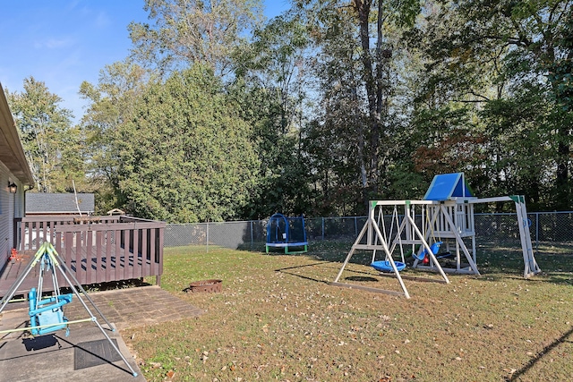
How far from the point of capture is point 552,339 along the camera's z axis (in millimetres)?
4336

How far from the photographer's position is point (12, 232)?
417 inches

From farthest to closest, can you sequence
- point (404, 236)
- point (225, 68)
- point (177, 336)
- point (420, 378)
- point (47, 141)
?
point (47, 141)
point (225, 68)
point (404, 236)
point (177, 336)
point (420, 378)

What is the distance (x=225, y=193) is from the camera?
1789 cm

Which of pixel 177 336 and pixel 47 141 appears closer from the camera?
pixel 177 336

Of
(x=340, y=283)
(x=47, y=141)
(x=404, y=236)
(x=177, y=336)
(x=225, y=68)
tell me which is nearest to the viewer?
(x=177, y=336)

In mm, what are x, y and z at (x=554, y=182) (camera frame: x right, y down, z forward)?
(12179, -407, 16688)

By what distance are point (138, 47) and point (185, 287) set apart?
81.8 ft

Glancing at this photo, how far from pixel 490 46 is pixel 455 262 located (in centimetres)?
1225

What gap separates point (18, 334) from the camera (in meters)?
4.48

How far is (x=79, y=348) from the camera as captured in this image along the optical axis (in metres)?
3.96

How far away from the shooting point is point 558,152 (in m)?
14.1

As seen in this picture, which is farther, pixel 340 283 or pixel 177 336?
pixel 340 283

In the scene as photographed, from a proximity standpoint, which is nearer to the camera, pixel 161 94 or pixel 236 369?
pixel 236 369

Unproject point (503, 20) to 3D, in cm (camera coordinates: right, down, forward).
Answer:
(978, -770, 1655)

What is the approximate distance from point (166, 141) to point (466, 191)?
506 inches

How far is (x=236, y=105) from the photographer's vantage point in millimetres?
19828

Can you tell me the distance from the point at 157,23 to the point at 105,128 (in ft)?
40.3

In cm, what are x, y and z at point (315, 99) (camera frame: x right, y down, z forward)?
(169, -529, 2128)

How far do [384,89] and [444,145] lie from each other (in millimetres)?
4248

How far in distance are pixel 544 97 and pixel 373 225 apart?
12.3 metres

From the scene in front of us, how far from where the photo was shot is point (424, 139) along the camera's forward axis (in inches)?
698

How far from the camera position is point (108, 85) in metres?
32.9
